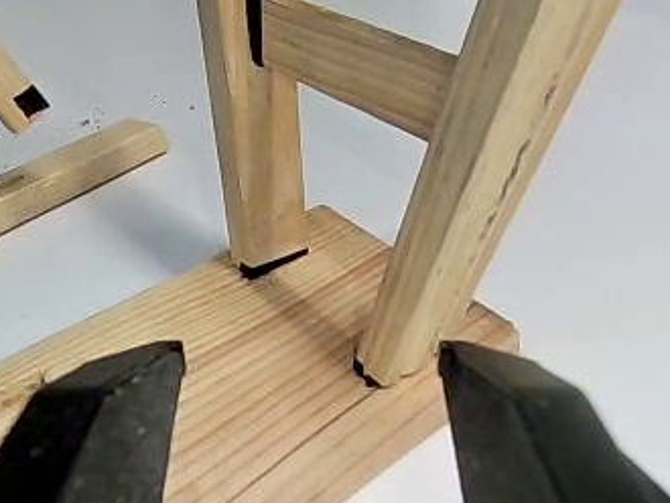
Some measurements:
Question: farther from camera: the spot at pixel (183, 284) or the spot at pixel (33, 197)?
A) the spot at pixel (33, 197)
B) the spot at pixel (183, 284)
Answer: A) the spot at pixel (33, 197)

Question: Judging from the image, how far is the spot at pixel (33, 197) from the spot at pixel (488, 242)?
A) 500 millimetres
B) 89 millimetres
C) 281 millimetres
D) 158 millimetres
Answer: C) 281 millimetres

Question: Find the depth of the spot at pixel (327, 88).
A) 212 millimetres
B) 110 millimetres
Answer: A) 212 millimetres

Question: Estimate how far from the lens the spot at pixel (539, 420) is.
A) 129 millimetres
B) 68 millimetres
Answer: B) 68 millimetres

